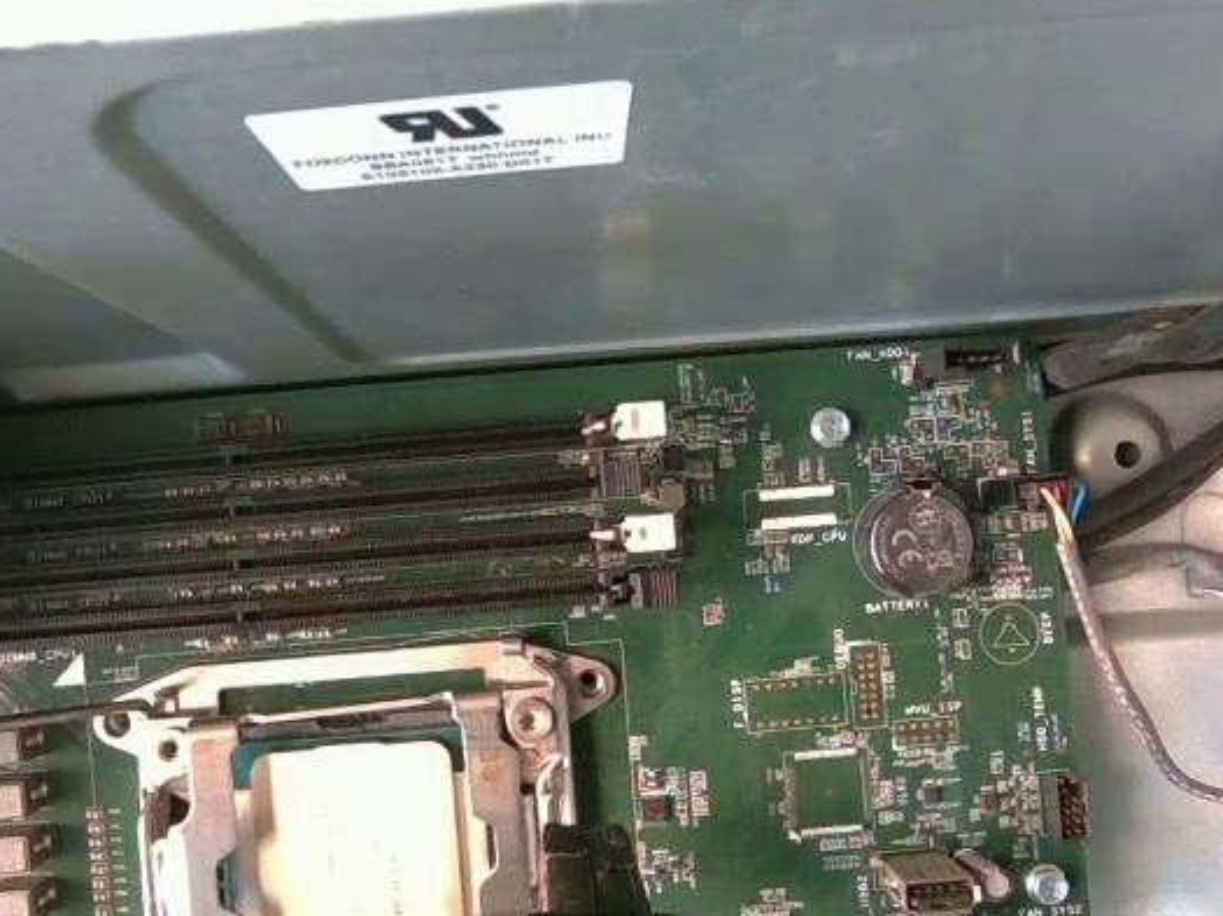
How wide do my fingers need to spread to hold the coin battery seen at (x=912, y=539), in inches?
0.9 inches.
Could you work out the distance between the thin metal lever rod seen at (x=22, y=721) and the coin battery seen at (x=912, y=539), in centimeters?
17.2 centimeters.
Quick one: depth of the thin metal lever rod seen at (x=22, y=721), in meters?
0.171 meters.
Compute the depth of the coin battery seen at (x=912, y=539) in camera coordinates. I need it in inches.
7.0 inches.
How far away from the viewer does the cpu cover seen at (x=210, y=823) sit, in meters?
0.167 meters.
